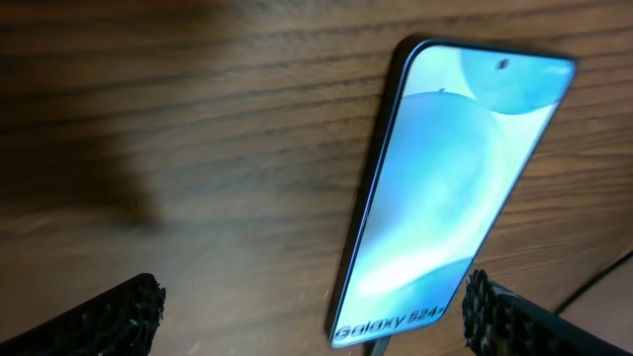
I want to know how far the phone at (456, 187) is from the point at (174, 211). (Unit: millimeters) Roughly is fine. 109
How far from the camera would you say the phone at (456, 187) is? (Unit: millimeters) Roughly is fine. 133
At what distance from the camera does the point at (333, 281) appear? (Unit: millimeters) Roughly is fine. 154
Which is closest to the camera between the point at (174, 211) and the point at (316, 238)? point at (174, 211)
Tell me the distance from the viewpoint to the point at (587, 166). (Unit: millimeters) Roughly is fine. 174
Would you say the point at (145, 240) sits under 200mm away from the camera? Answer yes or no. Yes
